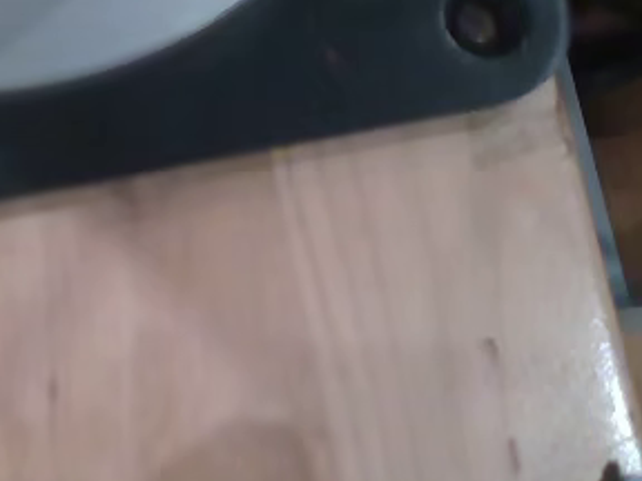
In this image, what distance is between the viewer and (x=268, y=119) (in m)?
0.186

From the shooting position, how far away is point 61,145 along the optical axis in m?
0.160

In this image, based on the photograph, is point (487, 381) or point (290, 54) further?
point (487, 381)

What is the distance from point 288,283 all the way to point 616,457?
5.2 centimetres

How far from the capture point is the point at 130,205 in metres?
0.185

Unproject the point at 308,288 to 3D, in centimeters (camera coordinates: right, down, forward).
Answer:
(-0.2, 0.7, 18.9)

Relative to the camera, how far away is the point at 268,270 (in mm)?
188

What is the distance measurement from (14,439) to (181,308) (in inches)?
1.10

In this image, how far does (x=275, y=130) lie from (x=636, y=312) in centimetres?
54.2

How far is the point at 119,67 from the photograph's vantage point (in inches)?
6.41

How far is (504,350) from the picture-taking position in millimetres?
195

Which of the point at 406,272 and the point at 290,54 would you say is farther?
the point at 406,272

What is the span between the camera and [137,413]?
184 millimetres

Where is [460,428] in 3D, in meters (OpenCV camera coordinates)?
(0.019, 0.026, 0.193)

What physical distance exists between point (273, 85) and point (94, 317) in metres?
0.040

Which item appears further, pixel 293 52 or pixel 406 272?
pixel 406 272

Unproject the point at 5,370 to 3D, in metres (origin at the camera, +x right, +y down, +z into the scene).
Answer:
(-0.042, 0.017, 0.180)

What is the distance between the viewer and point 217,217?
18.7cm

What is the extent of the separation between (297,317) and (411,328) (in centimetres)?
1.6

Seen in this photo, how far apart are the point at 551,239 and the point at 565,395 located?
22 mm

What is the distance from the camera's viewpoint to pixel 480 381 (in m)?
0.194
